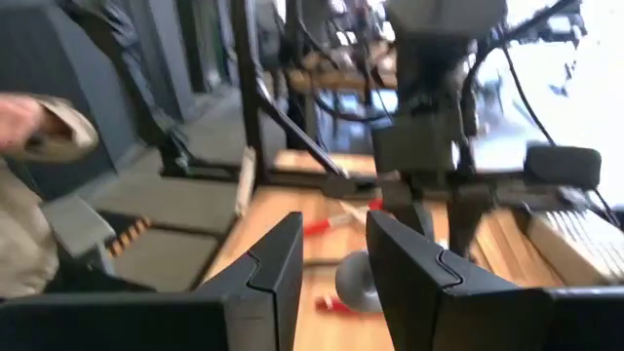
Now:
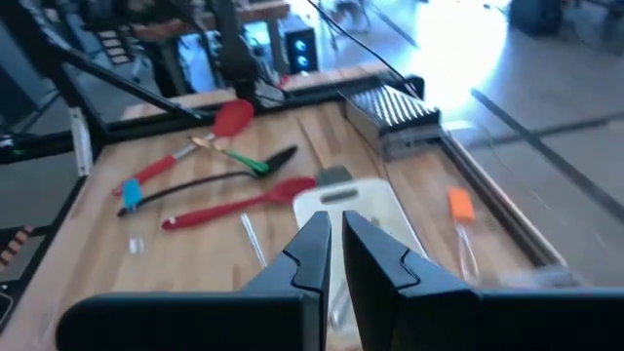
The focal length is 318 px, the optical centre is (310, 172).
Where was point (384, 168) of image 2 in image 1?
hidden
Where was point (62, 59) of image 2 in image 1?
[259, 105]
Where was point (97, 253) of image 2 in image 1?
hidden
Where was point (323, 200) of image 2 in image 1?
out of view
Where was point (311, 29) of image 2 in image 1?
hidden
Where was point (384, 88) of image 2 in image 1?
[587, 213]
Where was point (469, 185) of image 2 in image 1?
out of view
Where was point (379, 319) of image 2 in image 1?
on the gripper
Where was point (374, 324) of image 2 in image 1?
on the gripper
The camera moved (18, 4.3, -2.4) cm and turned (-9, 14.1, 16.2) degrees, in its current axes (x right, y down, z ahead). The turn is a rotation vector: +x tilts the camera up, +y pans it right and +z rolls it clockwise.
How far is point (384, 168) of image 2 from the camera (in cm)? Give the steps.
In image 1: hidden, so can't triangulate
Depth ≈ 58.7 cm
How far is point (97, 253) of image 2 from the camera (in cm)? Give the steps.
In image 1: hidden, so can't triangulate
Depth ≈ 51.2 cm
